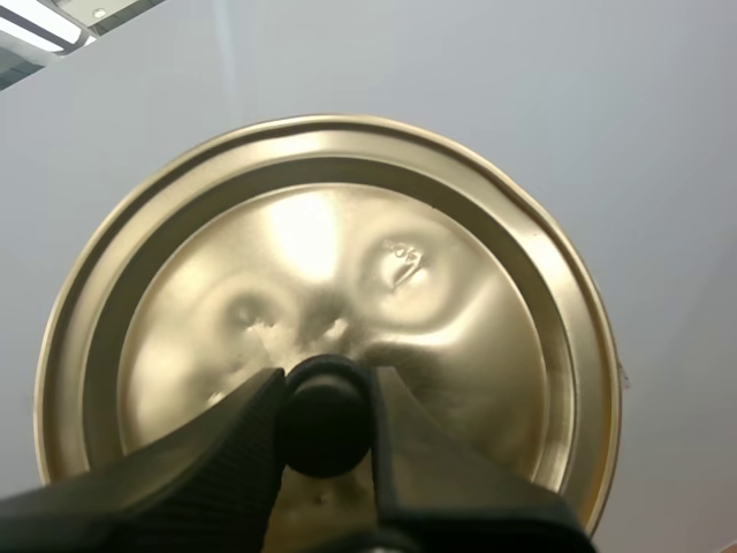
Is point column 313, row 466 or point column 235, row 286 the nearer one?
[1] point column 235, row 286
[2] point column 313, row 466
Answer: 2
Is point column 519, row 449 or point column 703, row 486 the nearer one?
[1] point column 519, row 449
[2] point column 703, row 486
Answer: 1
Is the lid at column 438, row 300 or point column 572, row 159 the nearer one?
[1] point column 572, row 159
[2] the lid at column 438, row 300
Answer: 2
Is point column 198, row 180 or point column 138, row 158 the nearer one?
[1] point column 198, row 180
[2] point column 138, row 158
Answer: 1
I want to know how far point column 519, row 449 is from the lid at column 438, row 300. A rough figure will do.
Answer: 2 inches
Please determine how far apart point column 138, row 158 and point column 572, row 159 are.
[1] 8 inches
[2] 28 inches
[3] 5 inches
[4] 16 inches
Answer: 4
